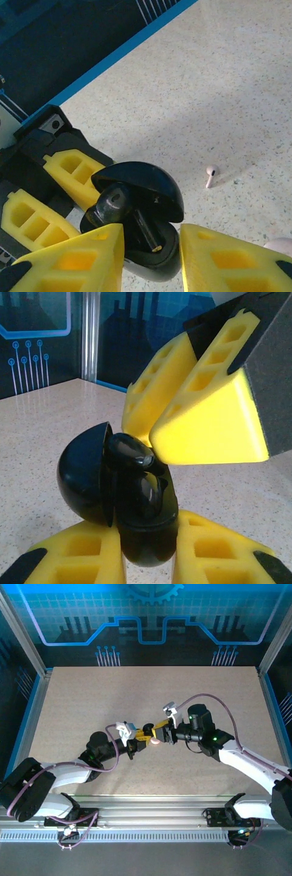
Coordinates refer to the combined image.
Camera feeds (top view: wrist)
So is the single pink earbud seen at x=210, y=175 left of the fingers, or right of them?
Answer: Right
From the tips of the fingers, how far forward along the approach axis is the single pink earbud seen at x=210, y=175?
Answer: 200 mm
